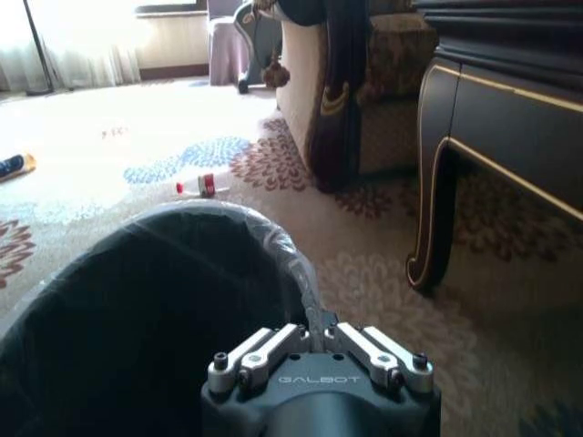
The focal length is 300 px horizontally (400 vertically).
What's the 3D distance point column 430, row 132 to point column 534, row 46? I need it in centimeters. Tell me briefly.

Roughly 21.8 cm.

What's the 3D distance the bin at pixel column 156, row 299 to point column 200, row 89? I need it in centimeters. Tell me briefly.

Roughly 270.6 cm.

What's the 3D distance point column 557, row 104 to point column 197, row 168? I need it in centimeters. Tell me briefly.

Roughly 126.5 cm.

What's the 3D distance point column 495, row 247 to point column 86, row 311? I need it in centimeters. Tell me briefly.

Roughly 99.0 cm.

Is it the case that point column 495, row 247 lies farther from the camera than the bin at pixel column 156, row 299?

Yes.

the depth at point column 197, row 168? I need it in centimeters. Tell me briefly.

Its depth is about 137.2 cm.

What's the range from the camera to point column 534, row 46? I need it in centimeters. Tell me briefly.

It's roughly 42.1 cm from the lens.

